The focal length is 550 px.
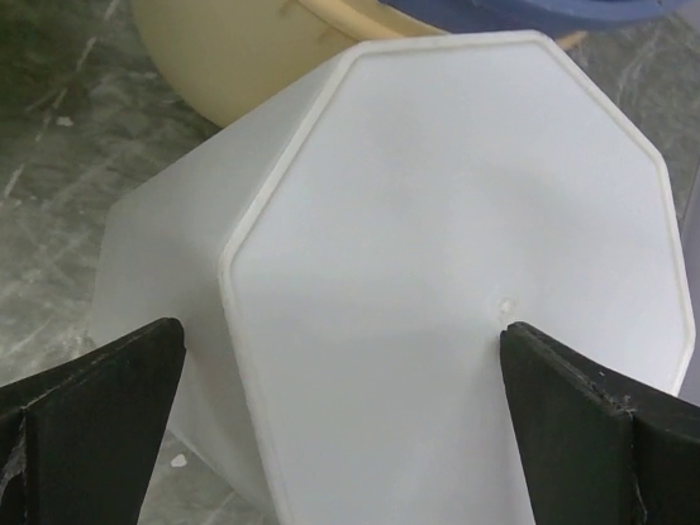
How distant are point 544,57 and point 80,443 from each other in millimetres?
152

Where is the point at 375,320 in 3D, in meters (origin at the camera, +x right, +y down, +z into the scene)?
(0.006, 0.014, 0.132)

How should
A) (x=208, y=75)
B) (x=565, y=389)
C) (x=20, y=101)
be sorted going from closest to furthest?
1. (x=565, y=389)
2. (x=208, y=75)
3. (x=20, y=101)

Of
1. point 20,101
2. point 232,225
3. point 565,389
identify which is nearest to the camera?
point 565,389

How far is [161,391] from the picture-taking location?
13.6cm

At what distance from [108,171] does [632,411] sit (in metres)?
0.37

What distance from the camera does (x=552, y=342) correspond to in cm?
12.3

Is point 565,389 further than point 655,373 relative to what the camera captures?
No

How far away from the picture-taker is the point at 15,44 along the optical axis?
355mm

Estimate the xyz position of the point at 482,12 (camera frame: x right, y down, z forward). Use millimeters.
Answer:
(43, -81, 175)

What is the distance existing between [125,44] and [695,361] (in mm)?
634

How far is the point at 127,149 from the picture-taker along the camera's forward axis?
38.1 centimetres

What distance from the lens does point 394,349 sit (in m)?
0.13

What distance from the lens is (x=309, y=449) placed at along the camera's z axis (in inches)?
4.87

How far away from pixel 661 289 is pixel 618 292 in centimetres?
2.0

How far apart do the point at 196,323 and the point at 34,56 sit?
12.32 inches

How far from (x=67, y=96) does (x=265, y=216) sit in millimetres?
312

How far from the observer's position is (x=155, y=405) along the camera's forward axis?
132 millimetres

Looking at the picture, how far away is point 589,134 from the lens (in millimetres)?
164

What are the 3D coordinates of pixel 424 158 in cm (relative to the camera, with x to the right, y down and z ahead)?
(1.9, -2.6, 14.0)

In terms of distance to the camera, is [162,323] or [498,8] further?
[498,8]

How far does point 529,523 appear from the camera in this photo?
0.479 feet
